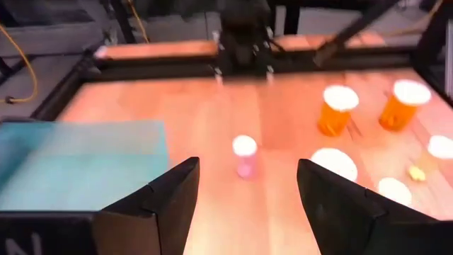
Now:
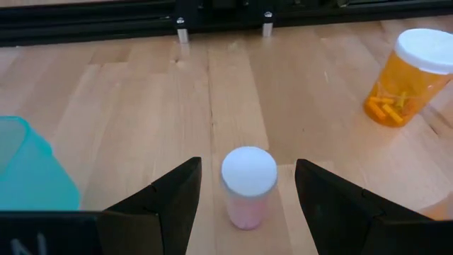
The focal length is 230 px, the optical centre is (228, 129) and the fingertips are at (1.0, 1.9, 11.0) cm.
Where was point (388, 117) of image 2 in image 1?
[328, 131]
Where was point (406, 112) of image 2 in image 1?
[338, 129]
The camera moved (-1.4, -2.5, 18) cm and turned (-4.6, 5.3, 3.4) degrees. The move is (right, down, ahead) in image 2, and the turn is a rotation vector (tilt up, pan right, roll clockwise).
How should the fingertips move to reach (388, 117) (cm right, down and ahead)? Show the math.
In image 1: (328, 131)
Lens distortion: small
Without the rotation = (328, 131) rotated by (4.6, -5.3, -3.4) degrees = (303, 108)
Parallax in x = 303 - 388 = -85 px
Pixels from centre = 303 - 228 = 75 px
Depth = (focal length * move right - pixels from centre * move ahead) / parallax = (230 * (-1.4) - 75 * 18) / (-85) = (-322 - 1350) / (-85) = -1672 / (-85) = 19.7 cm
Right of the camera ~ 13.9 cm
Down from the camera ~ -1.1 cm
From the fingertips = (right, down, depth) - fingertips = (13.9, -1.1, 19.7) - (1.0, 1.9, 11.0) = (12.9, -3.0, 8.7) cm
If I closed now, would that point be between the fingertips? no
